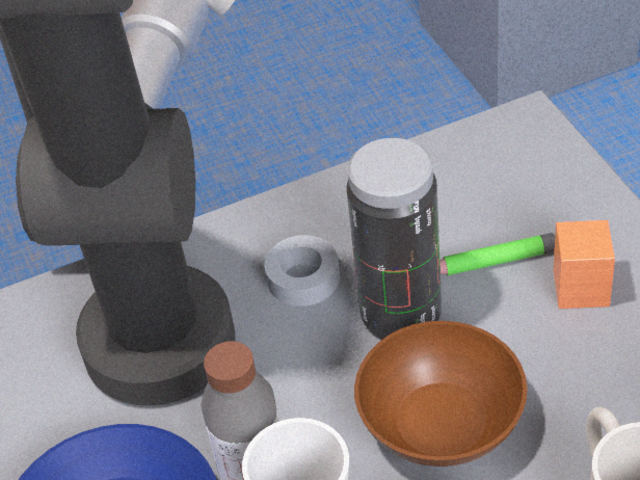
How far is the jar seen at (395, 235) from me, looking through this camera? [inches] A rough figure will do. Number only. 34
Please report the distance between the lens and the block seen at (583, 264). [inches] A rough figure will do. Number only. 37
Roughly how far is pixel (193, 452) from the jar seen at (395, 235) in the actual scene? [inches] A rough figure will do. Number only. 8
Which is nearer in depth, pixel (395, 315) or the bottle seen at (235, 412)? bottle seen at (235, 412)
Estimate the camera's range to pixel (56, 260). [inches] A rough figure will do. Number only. 82
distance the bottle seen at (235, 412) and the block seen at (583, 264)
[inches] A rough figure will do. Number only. 11
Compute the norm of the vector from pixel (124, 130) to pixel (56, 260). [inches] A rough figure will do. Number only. 53
